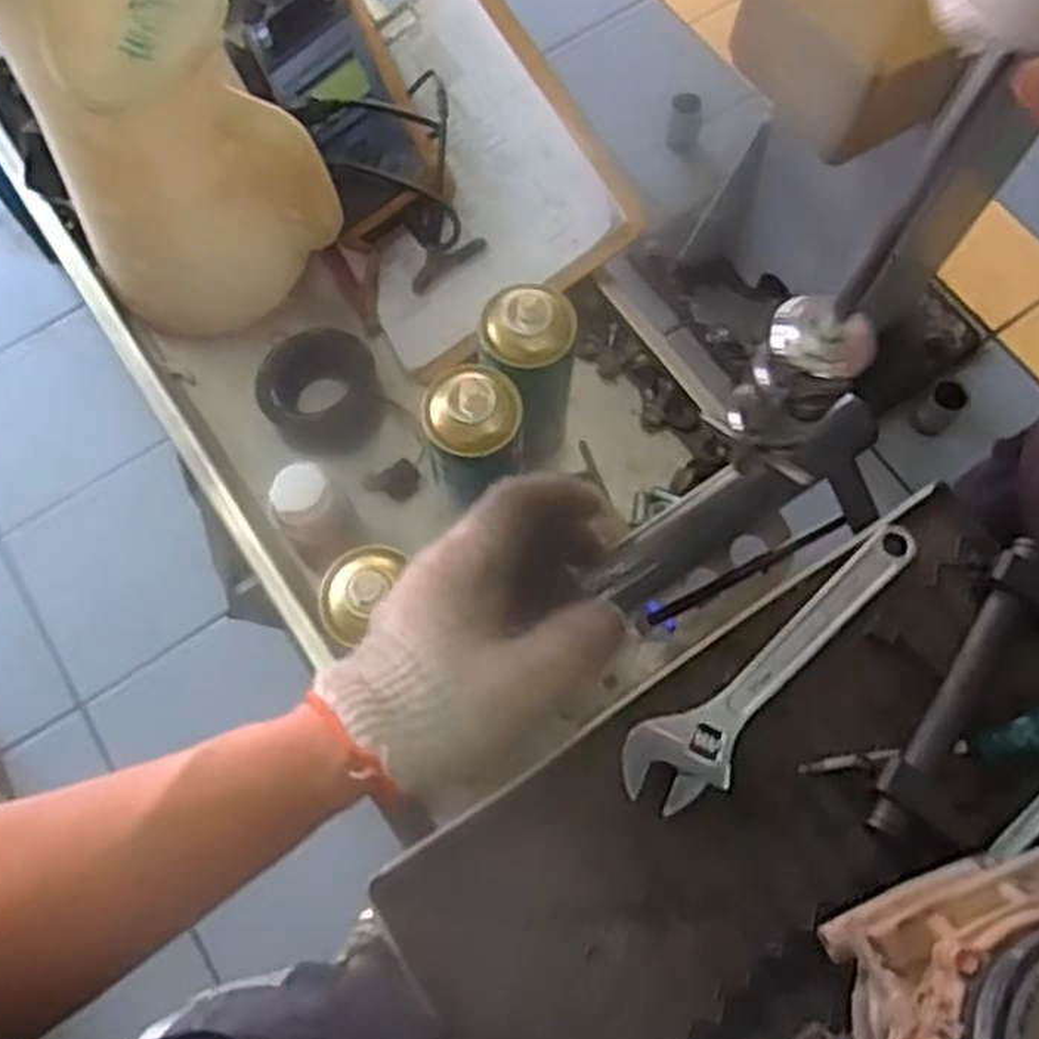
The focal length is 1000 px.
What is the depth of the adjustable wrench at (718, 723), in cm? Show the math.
Edges: (625, 790), (918, 549)
True span across the view ≈ 23.9 cm
Span in pixels = √((918 - 625)² + (790 - 549)²) = 379 px
Depth = focal length × true span / span in pixels = 1000 × 23.9 / 379 = 63.1 cm
